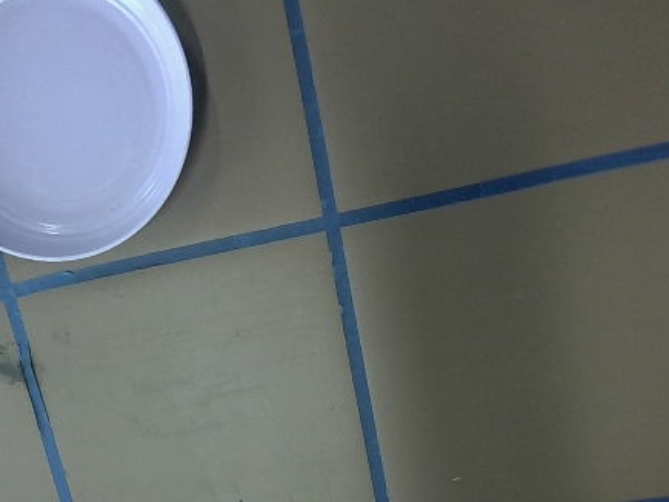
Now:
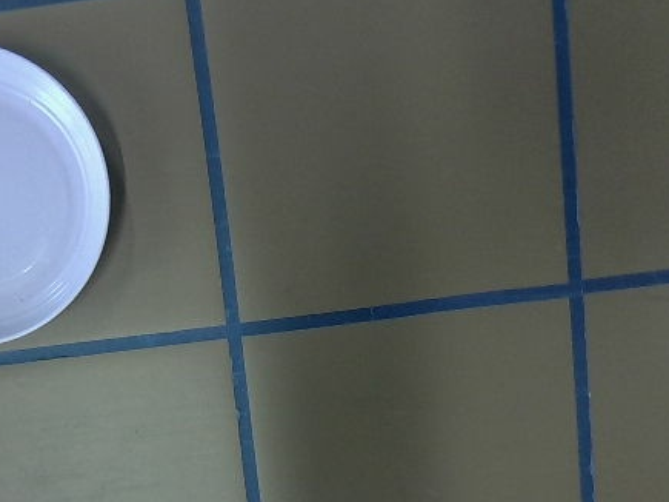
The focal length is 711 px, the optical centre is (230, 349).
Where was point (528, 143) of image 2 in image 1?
out of view
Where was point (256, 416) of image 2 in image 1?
[360, 310]
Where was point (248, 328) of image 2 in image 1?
[346, 218]
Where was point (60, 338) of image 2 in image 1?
[155, 245]
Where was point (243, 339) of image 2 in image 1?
[342, 230]
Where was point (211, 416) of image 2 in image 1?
[313, 313]
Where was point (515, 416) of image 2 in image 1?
[648, 289]
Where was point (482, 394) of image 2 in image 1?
[609, 268]
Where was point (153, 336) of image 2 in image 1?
[247, 235]
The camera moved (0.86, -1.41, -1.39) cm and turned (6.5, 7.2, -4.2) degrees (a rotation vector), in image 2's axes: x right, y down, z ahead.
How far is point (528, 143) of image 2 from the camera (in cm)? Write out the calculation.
In image 1: out of view, so can't triangulate
Depth ≈ 48.4 cm
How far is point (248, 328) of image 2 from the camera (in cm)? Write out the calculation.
In image 1: (346, 218)
Lens distortion: small
Without the rotation = (346, 218) rotated by (-6.5, -7.2, 4.2) degrees = (261, 307)
Shift in y = 307 − 328 = -21 px
Pixels from centre = 307 − 349 = -42 px
Depth = (focal length × move down − pixels from centre × move ahead) / shift = (711 × (-1.41) − (-42) × (-1.39)) / (-21) = (-1002.51 − 58.38) / (-21) = -1060.89 / (-21) = 50.5 cm
